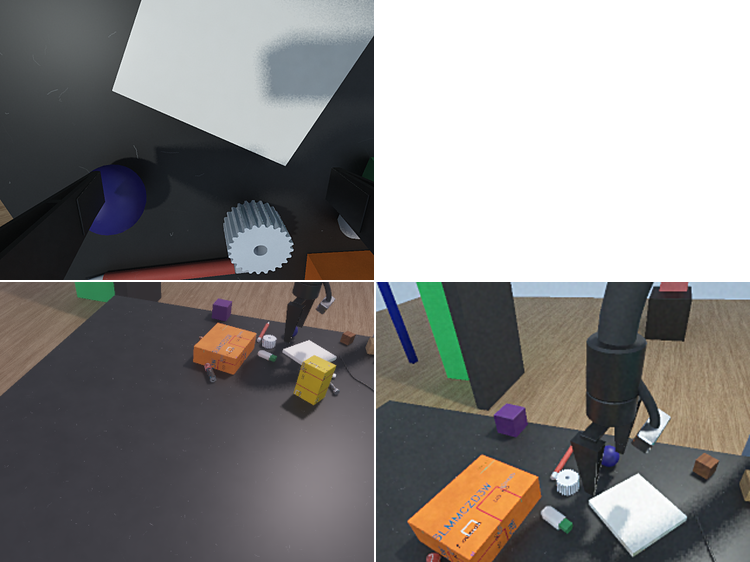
Of the two, the tile located at 244,64 and the gear located at 255,232, which one is farther back? gear
Let me know whether the surface at 130,5 is farther from the camera than 30 cm. Nope
How far away does the ball located at 119,200 sit from the point where this was shot? I need it in cm. Leave out the unit. 11.8
Of the pen located at 176,271 and the surface at 278,54, which is a longer way from the camera? pen located at 176,271
Depth to the surface at 105,238, please. I need it in cm. Leave out the unit. 17.2
In this image, is the surface at 320,63 over 20 cm away from the camera? Nope
checking depth order, the surface at 263,16 or the surface at 17,81 nearer the camera? surface at 263,16
How far away does the surface at 211,1 sit from the point where this was shot? I need it in cm. Leave out the unit. 10.7
